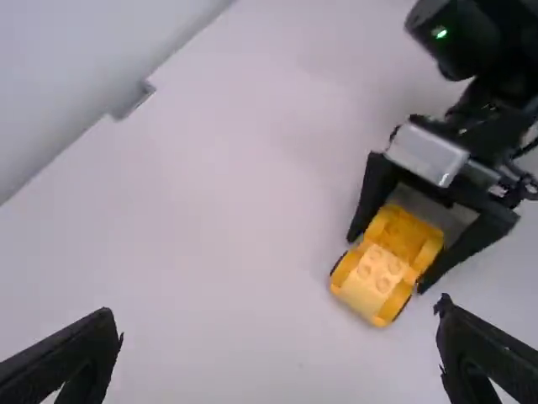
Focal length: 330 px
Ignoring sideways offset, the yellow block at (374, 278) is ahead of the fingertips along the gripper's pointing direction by 125 mm.
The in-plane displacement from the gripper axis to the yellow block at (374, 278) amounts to 73 mm to the right and 83 mm down.
